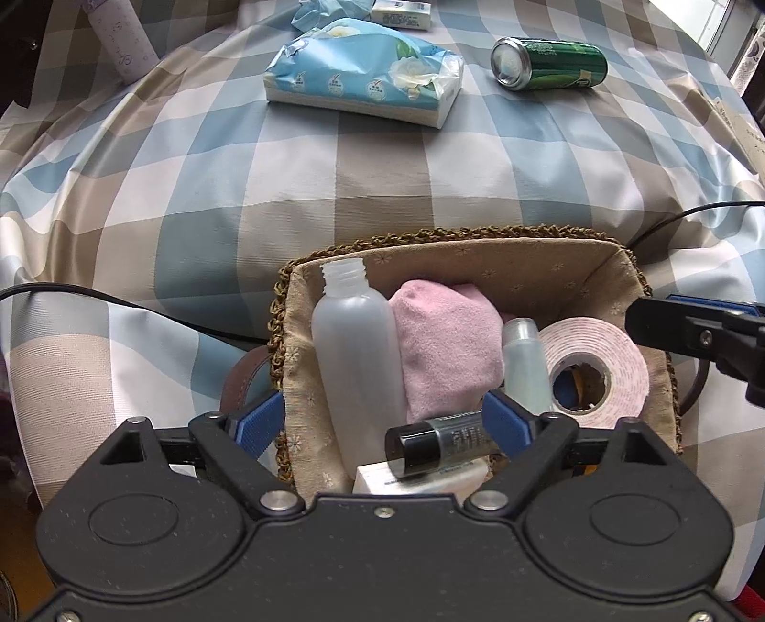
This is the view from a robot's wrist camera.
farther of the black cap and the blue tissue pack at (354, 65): blue tissue pack
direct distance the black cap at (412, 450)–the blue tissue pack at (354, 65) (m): 0.25
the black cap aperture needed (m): 0.03
